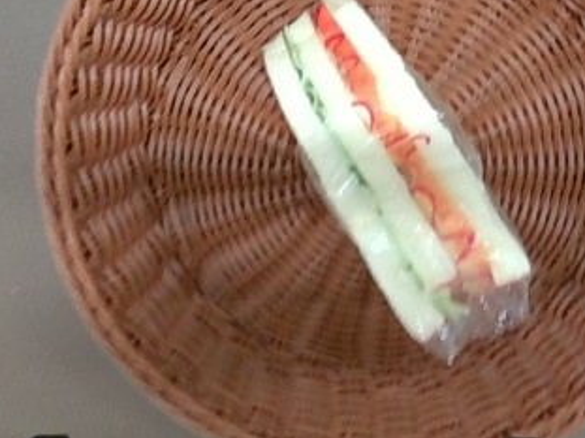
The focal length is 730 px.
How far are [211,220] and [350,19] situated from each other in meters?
0.125

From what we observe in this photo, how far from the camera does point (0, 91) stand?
36.8cm

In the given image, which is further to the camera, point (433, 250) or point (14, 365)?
point (14, 365)

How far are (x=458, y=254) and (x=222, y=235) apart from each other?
154 millimetres

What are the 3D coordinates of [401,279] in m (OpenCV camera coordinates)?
(0.037, 0.020, 0.245)

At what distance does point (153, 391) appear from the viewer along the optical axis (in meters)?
0.344

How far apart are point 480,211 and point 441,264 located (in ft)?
0.073

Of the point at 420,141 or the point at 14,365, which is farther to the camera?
the point at 14,365

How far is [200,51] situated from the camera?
0.342 m

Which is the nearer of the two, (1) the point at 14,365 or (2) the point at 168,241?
(2) the point at 168,241

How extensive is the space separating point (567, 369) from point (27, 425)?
291 millimetres

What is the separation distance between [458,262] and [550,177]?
0.124 m

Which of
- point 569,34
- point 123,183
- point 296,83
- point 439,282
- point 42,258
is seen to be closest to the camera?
point 439,282

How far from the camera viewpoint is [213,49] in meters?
0.339

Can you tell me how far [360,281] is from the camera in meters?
0.358

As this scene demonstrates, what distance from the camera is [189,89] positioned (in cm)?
34.5

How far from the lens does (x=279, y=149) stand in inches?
13.57

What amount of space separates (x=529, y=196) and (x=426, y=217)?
0.117 m

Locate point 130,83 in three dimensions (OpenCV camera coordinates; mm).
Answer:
(-72, -61, 334)

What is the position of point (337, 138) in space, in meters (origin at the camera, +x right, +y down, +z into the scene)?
(0.017, -0.030, 0.271)

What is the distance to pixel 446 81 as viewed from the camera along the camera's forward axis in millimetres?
326

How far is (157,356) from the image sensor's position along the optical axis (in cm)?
34.4

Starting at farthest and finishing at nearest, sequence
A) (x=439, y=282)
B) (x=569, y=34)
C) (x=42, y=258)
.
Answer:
(x=42, y=258) → (x=569, y=34) → (x=439, y=282)
